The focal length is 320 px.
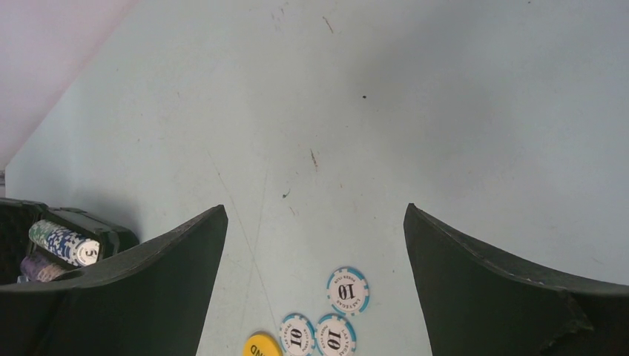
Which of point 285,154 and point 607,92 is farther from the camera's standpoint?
point 285,154

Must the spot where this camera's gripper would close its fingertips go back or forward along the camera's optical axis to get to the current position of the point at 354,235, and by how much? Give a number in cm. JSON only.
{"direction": "forward", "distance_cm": 13.4}

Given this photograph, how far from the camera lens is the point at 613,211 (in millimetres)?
197

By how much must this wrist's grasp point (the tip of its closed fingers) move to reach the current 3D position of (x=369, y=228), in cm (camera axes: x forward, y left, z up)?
(12.8, -4.7, -2.6)

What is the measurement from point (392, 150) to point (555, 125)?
0.115 metres

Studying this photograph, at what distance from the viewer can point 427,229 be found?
119mm

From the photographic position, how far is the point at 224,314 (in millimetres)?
352

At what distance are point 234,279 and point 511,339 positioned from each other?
32.0 centimetres

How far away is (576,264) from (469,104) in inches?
5.16

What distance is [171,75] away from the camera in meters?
0.461

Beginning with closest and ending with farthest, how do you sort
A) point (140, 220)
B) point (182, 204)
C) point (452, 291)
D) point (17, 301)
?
point (17, 301), point (452, 291), point (182, 204), point (140, 220)

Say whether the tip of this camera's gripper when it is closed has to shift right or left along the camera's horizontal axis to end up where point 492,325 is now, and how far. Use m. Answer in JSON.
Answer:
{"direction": "right", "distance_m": 0.044}

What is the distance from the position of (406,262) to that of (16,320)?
0.245 m

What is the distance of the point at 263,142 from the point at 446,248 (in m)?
0.278

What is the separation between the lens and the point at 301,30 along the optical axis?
34.5 cm

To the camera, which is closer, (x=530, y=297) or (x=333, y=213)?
(x=530, y=297)

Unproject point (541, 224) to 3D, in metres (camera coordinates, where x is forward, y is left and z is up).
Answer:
(0.215, -0.152, -0.031)

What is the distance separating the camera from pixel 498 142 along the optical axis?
23.4cm

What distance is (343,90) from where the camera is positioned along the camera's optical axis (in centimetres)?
30.9

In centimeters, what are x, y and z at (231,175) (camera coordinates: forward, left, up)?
(37.3, 10.0, 0.3)

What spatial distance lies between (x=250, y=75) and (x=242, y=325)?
0.281 meters

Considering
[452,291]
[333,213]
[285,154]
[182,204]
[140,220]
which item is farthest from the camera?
[140,220]

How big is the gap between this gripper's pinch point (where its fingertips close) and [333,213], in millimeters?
150

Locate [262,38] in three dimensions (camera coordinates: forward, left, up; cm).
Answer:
(37.5, 6.5, 16.5)

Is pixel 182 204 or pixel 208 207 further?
pixel 182 204

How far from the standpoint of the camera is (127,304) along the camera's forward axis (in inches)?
2.82

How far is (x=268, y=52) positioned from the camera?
14.46 inches
